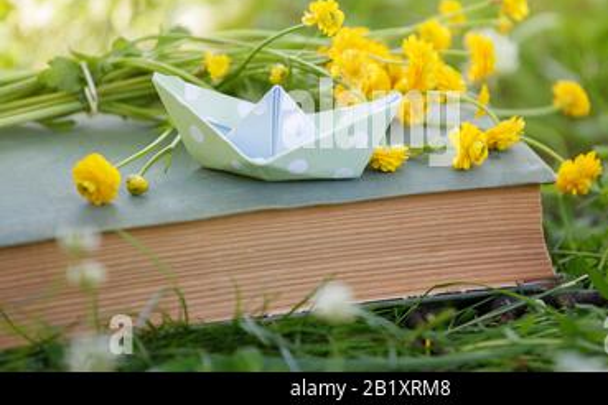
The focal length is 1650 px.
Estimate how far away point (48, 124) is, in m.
0.706
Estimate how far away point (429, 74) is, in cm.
66.6
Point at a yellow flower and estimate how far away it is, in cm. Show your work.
Pixel: (419, 65)
Edge pixels: (417, 89), (419, 38)
Span in the image = sqrt((419 - 417)^2 + (89 - 38)^2) = 51 px
Physical span ≈ 2.1 cm
Distance = focal length * physical span / span in the image = 1650 * 2.1 / 51 = 67.9 cm
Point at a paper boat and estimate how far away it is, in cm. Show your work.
Pixel: (274, 130)
Edge pixels: (172, 121), (376, 144)
Span in the image = sqrt((376 - 172)^2 + (144 - 121)^2) = 205 px
Physical span ≈ 7.9 cm
Distance = focal length * physical span / span in the image = 1650 * 7.9 / 205 = 63.6 cm
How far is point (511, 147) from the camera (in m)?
0.680
